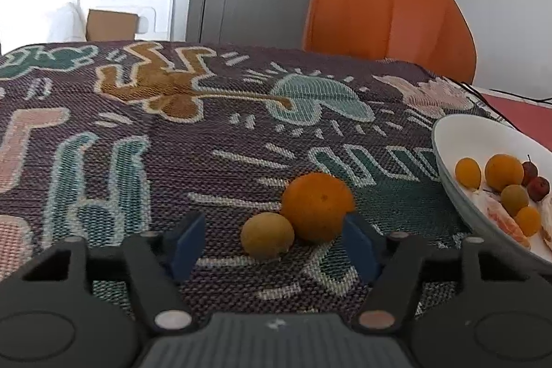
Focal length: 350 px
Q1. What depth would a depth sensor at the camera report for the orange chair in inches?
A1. Around 30.0 inches.

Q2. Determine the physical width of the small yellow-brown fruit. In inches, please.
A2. It measures about 1.1 inches.

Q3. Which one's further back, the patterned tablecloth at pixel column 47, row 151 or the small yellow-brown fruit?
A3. The patterned tablecloth is further.

